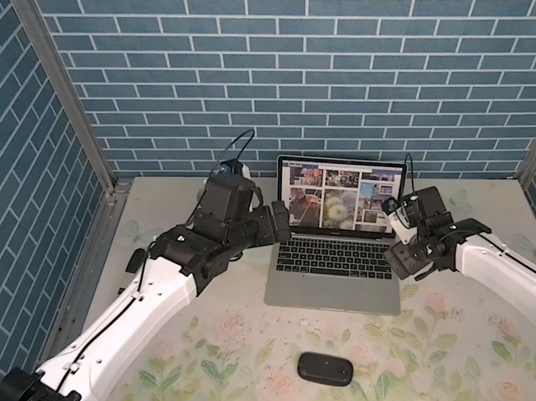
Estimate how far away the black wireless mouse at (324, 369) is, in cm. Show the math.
Opposite edges: (297, 365), (352, 373)
Actual size ≈ 11.2 cm
Apparent size = √((352 − 297)² + (373 − 365)²) = 56 px
Focal length ≈ 430 px
Distance = focal length × actual size / apparent size = 430 × 11.2 / 56 = 86.0 cm
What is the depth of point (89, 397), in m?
0.418
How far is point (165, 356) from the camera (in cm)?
90.3
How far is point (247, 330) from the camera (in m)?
0.945
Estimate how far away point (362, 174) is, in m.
1.014
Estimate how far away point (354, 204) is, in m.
1.050
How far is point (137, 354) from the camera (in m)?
0.480
